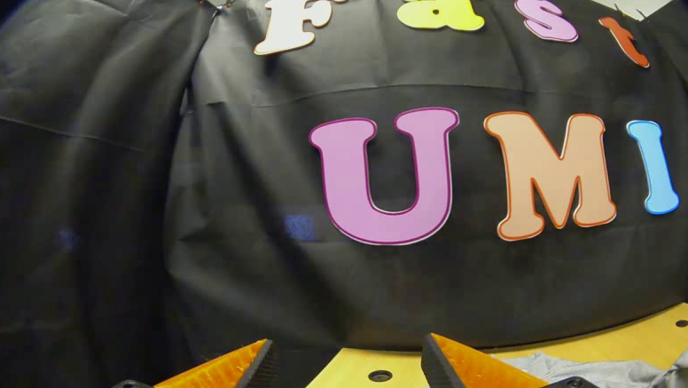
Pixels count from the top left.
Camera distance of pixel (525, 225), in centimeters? 49.2 centimeters.
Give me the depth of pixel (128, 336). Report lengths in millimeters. 408 millimeters.
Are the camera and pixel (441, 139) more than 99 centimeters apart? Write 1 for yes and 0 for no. 0
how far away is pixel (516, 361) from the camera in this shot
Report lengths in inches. 16.8 inches.
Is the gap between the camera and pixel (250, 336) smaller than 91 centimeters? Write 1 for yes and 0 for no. 1
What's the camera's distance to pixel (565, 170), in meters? 0.473 meters.
